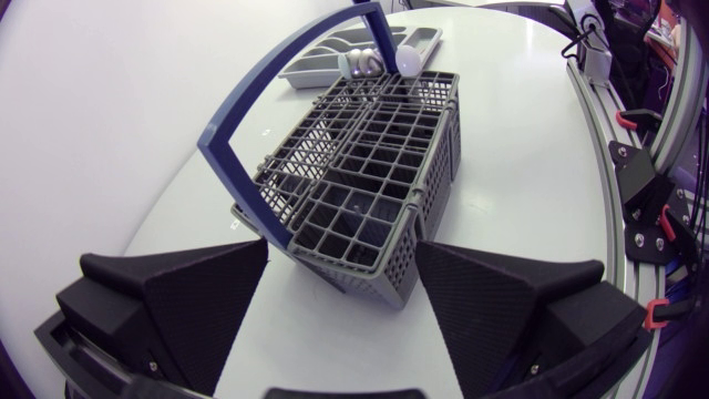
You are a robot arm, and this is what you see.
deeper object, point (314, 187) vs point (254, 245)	Point (314, 187)
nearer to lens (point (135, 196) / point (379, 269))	Point (379, 269)
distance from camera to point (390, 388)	16.7 centimetres
